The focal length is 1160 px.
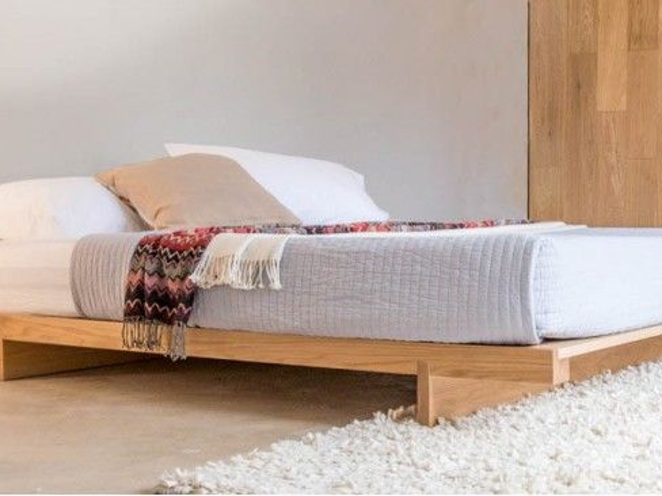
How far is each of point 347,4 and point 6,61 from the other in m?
1.90

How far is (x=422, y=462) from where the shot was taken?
2231 millimetres

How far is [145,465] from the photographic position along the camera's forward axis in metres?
2.34

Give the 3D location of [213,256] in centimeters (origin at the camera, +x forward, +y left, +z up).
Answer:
(292, 29, -2)

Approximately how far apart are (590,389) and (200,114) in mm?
2351

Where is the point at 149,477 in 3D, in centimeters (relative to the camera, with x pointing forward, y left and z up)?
(223, 35, -44)

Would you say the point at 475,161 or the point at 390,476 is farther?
the point at 475,161

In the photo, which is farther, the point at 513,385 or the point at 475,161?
the point at 475,161

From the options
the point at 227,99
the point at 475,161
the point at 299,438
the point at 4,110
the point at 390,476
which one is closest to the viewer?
the point at 390,476

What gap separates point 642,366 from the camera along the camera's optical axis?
3.50 m

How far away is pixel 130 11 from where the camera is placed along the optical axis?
4.58 metres

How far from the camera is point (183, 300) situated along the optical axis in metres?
2.99

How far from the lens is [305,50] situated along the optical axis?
17.4ft

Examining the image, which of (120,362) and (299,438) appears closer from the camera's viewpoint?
(299,438)

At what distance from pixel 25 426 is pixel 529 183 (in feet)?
12.5

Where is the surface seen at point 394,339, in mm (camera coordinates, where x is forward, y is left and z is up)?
(2691, -146, -212)

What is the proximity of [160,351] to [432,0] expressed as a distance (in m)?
3.43

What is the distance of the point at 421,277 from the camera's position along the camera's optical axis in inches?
103

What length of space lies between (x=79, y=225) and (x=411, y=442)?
5.42ft

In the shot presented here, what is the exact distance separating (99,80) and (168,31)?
0.42 metres

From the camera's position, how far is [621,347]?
3472 millimetres

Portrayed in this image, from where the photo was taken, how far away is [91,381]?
3509 millimetres

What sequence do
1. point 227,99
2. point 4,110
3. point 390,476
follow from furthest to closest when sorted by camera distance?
point 227,99, point 4,110, point 390,476
